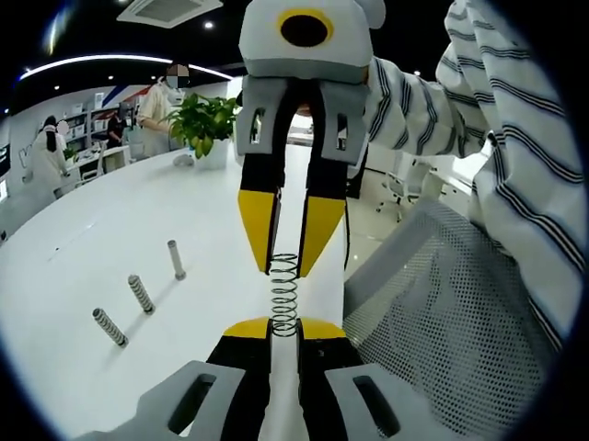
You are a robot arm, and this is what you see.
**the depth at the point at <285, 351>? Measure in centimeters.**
roughly 17.4 centimeters

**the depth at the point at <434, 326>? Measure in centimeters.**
roughly 12.9 centimeters

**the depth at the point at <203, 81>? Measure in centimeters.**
roughly 436.9 centimeters

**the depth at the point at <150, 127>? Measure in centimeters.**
roughly 102.1 centimeters

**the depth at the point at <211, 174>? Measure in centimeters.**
roughly 69.2 centimeters

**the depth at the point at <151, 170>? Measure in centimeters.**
roughly 73.5 centimeters

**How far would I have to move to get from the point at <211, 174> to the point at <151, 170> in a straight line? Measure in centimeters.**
roughly 36.9 centimeters

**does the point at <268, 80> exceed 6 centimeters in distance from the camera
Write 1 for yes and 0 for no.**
1

